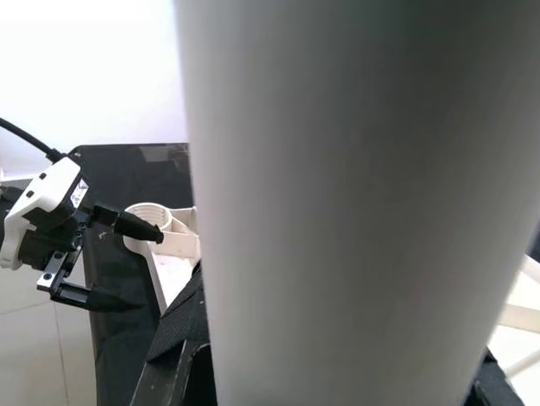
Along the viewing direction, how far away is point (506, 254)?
0.05 m
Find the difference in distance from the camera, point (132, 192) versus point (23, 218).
0.29 m
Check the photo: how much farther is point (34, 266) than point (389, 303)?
0.23 m
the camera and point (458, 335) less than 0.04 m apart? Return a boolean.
false
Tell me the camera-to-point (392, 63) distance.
0.04 m
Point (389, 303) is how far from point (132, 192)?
0.54 m
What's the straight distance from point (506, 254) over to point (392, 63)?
0.03 m
